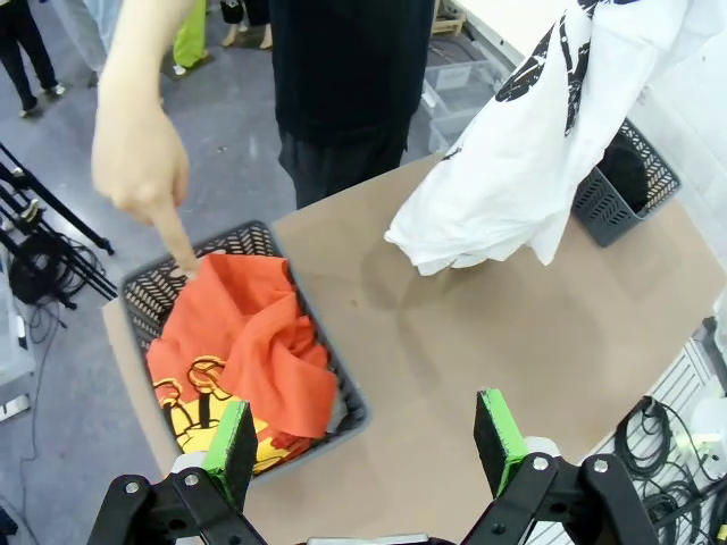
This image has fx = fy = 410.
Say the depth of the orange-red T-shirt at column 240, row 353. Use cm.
approximately 43.7 cm

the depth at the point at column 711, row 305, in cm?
approximately 67.5 cm

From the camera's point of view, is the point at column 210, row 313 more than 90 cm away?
no

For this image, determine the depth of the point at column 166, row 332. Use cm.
approximately 45.2 cm

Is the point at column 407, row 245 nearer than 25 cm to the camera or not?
no

